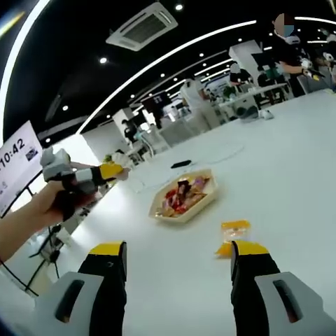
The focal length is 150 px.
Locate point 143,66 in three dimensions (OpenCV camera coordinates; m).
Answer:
(-0.740, -2.902, 3.468)

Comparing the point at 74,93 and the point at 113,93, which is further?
the point at 113,93

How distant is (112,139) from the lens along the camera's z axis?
5.75 meters

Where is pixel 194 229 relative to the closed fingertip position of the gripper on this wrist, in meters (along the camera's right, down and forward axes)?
(0.034, 0.068, 0.163)

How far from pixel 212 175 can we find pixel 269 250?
259 mm

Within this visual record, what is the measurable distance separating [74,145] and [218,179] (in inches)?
220.73

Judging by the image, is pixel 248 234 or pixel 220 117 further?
pixel 220 117

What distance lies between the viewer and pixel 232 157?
0.48 m

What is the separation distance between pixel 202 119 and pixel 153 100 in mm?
1189

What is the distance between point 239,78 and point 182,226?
3.97 m

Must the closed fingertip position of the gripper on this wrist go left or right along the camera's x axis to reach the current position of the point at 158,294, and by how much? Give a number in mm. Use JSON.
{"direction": "left", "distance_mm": 41}

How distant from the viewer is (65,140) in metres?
4.41

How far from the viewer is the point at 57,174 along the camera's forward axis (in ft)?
0.78

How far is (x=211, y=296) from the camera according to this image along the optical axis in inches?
5.44

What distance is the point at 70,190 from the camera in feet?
0.80

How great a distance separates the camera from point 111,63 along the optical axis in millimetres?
2665

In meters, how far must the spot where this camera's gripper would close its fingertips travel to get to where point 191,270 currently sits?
0.13

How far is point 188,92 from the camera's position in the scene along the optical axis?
2.15 m

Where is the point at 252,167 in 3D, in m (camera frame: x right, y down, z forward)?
(0.229, -0.003, 0.359)

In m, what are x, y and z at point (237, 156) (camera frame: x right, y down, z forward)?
(0.234, -0.041, 0.461)

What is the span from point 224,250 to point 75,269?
0.49 metres

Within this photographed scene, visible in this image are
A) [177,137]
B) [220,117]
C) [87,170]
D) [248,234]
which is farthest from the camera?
[220,117]

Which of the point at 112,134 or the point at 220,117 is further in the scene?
the point at 112,134

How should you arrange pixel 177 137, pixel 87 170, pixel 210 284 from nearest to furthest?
pixel 210 284
pixel 87 170
pixel 177 137

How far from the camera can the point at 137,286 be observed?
21.2cm

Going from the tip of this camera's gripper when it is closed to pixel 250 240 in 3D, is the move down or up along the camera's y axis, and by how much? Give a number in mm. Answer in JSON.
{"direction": "down", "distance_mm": 55}

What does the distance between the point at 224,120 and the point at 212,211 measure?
101.04 inches
